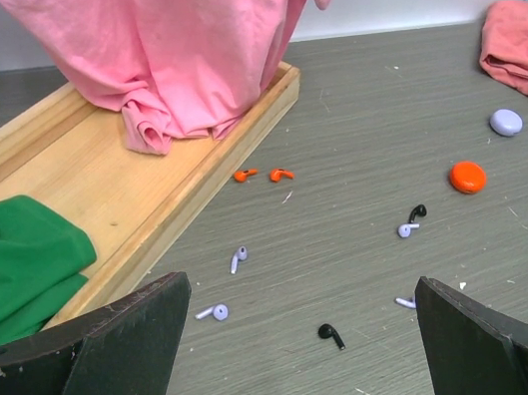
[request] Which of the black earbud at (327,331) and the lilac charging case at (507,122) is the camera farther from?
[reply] The lilac charging case.
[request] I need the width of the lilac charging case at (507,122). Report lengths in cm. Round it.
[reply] Approximately 5 centimetres.
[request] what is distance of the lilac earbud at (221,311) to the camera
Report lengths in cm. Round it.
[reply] Approximately 41 centimetres.
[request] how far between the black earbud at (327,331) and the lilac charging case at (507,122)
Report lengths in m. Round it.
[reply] Approximately 0.45 metres.
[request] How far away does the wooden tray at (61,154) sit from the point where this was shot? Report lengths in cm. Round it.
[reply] Approximately 49 centimetres.
